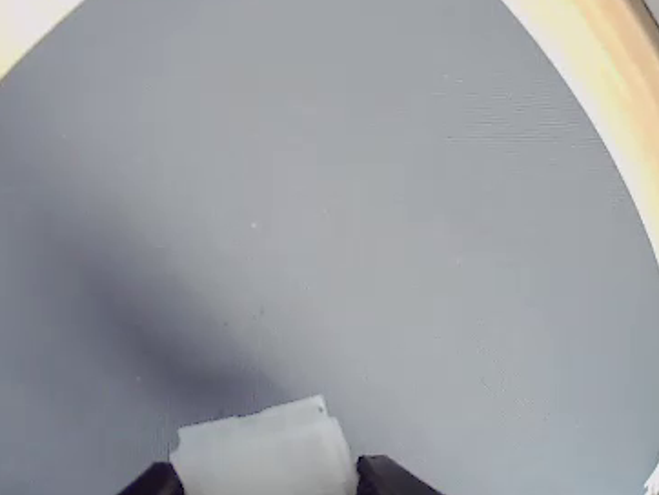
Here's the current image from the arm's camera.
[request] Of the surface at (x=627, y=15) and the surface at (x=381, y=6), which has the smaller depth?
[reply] surface at (x=381, y=6)
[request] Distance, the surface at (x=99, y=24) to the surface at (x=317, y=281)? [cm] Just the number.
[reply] 8.4
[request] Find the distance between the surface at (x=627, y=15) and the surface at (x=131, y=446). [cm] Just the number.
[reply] 23.5
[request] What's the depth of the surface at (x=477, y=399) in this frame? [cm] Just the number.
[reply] 13.1
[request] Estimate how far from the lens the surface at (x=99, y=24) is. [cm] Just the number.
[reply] 10.9
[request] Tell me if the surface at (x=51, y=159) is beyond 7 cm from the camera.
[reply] Yes.
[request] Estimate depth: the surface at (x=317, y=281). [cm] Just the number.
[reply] 12.1
